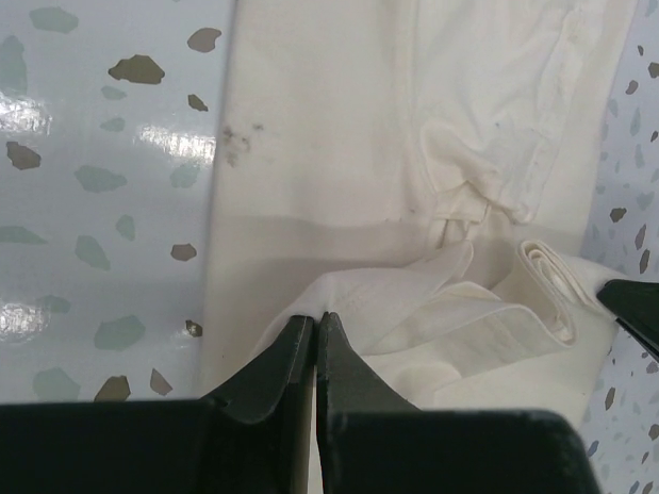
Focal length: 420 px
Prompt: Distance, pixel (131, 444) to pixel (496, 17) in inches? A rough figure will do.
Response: approx. 10 inches

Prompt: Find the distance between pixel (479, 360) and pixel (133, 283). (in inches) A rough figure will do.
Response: approx. 7 inches

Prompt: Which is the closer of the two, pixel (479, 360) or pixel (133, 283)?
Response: pixel (133, 283)

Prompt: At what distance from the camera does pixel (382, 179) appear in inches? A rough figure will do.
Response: approx. 8 inches

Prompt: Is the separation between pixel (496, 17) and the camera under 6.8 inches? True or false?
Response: false

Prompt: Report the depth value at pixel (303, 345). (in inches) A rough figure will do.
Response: approx. 4 inches

